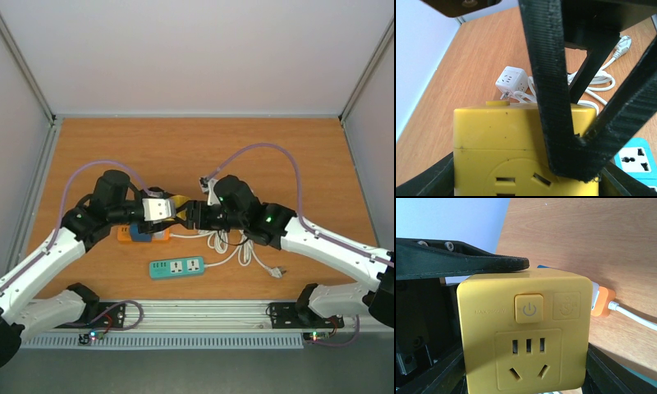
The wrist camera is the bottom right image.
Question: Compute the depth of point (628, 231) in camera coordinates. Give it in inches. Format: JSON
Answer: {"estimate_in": 10.4}

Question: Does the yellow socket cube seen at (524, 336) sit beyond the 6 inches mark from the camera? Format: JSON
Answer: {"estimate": false}

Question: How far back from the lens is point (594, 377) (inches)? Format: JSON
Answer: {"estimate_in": 2.8}

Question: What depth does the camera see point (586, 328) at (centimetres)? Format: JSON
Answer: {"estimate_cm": 7.5}

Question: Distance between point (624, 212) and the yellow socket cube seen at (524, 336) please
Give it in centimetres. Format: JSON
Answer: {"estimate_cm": 30.8}

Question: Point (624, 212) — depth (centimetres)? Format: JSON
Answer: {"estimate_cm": 27.3}

